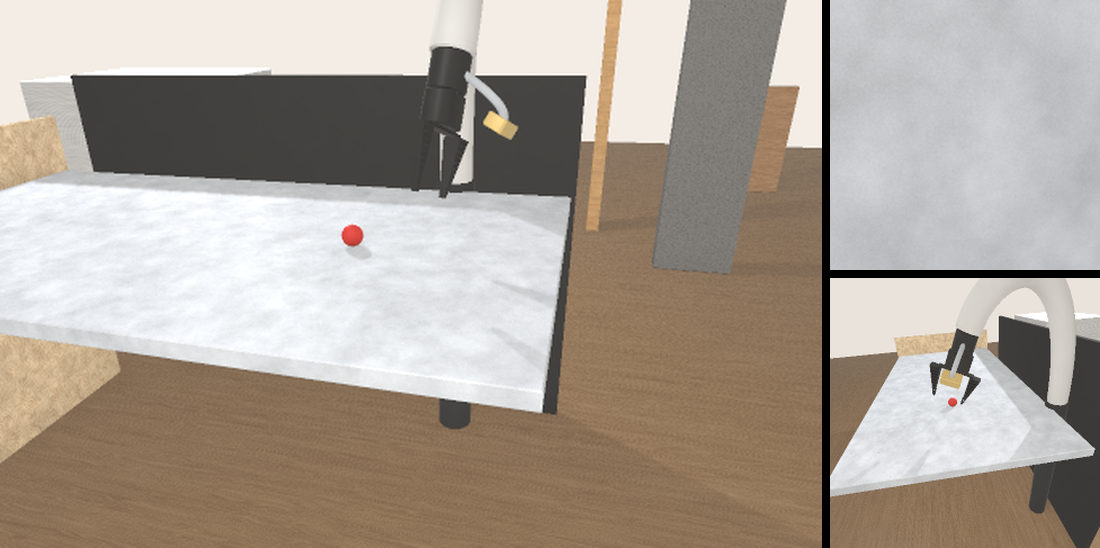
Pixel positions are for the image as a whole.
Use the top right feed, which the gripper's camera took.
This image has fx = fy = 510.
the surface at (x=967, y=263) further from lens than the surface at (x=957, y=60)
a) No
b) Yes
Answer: b
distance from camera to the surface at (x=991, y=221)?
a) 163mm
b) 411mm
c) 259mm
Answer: c
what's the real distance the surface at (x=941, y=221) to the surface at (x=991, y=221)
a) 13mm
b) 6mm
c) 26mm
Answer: c
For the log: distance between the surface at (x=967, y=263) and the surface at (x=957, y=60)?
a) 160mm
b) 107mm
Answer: b
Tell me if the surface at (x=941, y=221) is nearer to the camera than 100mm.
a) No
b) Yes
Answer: a
